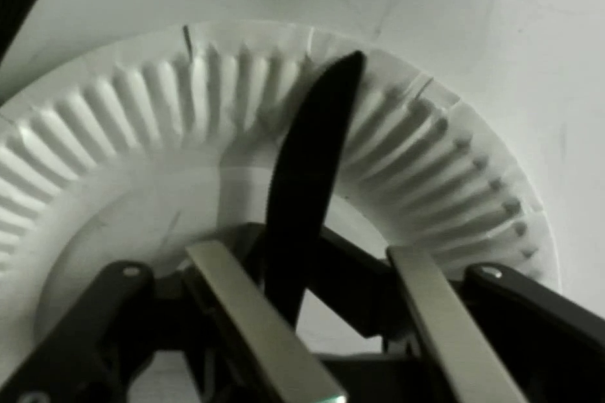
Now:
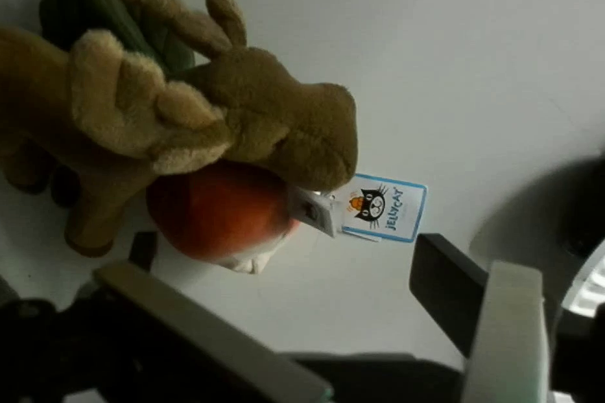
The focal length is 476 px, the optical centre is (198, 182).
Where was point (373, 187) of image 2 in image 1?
out of view
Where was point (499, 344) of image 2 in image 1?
on the gripper
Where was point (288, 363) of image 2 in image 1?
on the gripper
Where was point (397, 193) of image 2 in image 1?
out of view
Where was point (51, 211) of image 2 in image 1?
out of view
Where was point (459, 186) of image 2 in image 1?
out of view
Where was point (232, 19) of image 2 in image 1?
out of view
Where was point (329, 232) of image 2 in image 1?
out of view
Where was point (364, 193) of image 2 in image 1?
out of view
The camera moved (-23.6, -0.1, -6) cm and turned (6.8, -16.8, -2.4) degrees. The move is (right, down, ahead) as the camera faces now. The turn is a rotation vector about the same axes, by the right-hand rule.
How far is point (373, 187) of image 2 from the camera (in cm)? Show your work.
Same point in image 1: out of view, so can't triangulate
Estimated depth ~ 26.3 cm
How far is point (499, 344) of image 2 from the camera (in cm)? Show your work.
Same point in image 1: it moves with the camera, so can't triangulate
Estimated depth ~ 8.9 cm
